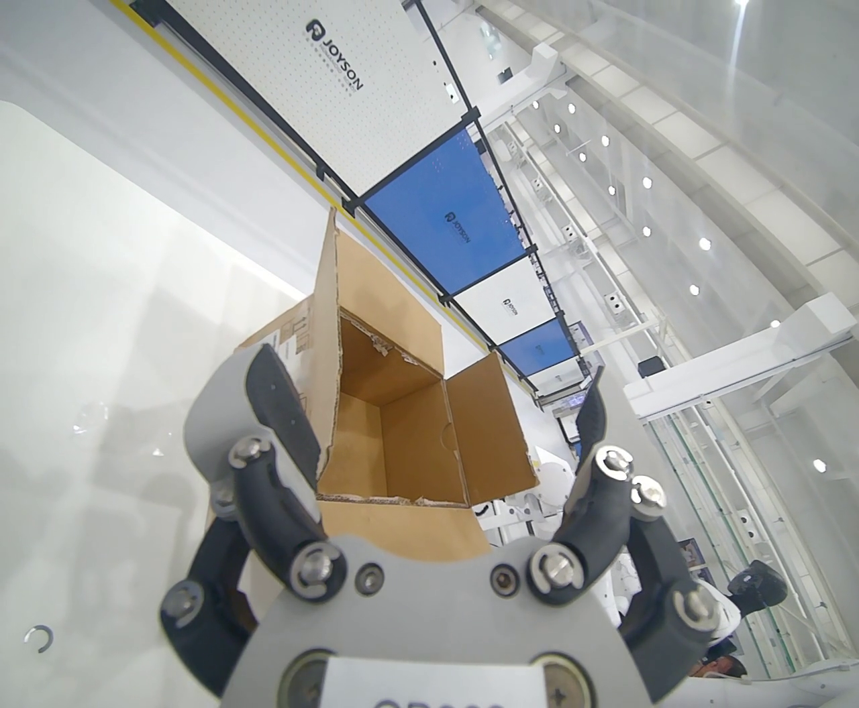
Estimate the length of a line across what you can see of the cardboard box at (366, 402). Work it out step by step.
Actual size: about 38.7 cm
Edge pixels: (273, 320), (480, 503)
Size in the image = sqrt((480 - 273)^2 + (503 - 320)^2) = 276 px
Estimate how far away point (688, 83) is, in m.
4.000
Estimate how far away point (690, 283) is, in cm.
557.0
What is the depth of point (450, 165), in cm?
244.7
